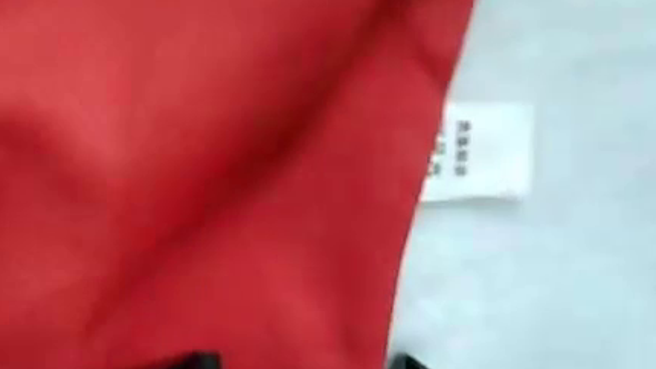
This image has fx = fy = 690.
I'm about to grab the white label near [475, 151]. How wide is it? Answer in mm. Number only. 16
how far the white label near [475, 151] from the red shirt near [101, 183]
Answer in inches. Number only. 2.4
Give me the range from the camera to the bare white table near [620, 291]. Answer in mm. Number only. 117
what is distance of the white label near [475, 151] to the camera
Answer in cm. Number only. 11.2
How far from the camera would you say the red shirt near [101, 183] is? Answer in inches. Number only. 4.5
